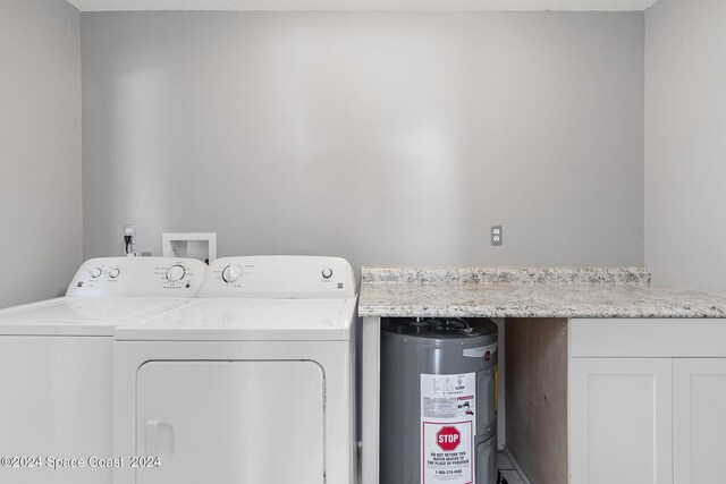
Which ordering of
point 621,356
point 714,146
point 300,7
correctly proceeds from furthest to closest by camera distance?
point 300,7 > point 714,146 > point 621,356

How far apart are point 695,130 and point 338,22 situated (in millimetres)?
1699

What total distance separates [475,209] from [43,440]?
6.35ft

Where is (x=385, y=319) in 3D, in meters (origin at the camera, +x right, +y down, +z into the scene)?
(0.10, 0.33, 1.75)

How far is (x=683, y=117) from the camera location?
70.7 inches

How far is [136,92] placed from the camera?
209 centimetres

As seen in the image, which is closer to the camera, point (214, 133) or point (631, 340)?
point (631, 340)

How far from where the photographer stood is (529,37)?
2.07 m

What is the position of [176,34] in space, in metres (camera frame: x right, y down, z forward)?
(-0.95, -1.06, 2.08)

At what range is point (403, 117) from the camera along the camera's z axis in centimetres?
207

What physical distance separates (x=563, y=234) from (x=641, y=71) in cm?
91

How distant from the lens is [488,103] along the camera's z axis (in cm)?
207

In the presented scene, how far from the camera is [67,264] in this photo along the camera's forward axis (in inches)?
79.6

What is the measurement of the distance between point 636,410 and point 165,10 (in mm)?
2690

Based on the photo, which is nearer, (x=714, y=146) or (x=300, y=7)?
(x=714, y=146)

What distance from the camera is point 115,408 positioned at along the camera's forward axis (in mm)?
1192

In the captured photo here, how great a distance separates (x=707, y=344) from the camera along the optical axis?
1336mm

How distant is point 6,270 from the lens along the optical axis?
5.53 feet

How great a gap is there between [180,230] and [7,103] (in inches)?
33.4

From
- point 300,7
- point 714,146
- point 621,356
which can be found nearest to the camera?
point 621,356

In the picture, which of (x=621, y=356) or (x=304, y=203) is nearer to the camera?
(x=621, y=356)

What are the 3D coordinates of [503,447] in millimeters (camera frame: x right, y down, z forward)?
(737, 1080, 2143)

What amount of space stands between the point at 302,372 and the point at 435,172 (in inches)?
50.3
